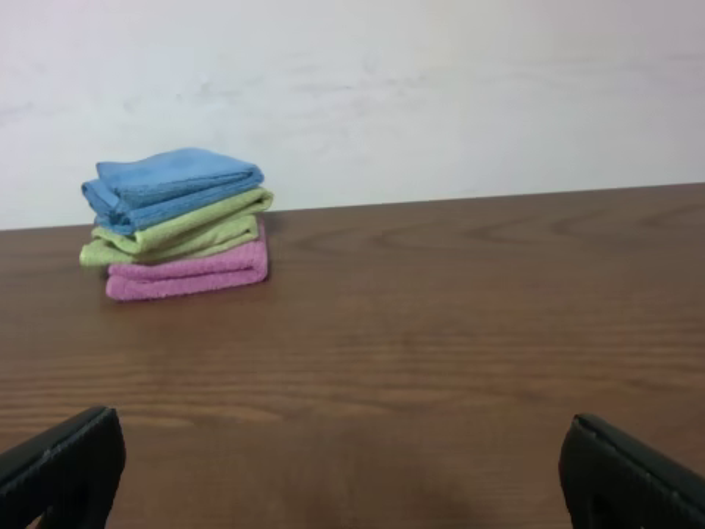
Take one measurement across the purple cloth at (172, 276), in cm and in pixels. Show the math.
Actual size ≈ 15.5 cm
Opposite edges: (108, 293), (266, 252)
Size in the image = √((266 − 108)² + (293 − 252)²) = 163 px
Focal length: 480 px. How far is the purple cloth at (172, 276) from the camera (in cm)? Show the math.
Distance from the camera = focal length × actual size ÷ size in the image = 480 × 15.5 ÷ 163 = 45.6 cm
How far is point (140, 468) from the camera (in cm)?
29.6
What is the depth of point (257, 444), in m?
0.305
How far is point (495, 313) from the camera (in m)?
0.408
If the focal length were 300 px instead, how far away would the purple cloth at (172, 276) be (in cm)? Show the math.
Distance from the camera = focal length × actual size ÷ size in the image = 300 × 15.5 ÷ 163 = 28.5 cm
